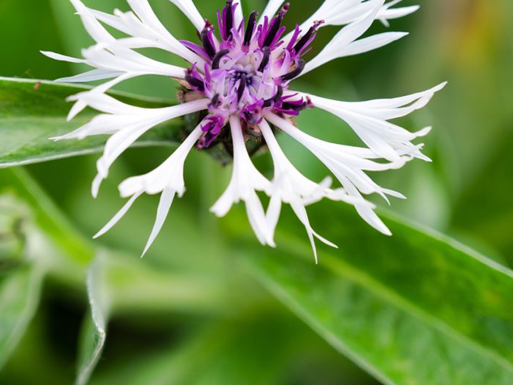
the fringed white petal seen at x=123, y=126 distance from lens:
6.6 inches
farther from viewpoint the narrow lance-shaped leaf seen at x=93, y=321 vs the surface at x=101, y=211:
The surface at x=101, y=211
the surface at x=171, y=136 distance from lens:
7.0 inches
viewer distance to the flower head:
7.1 inches
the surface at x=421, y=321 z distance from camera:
7.8 inches
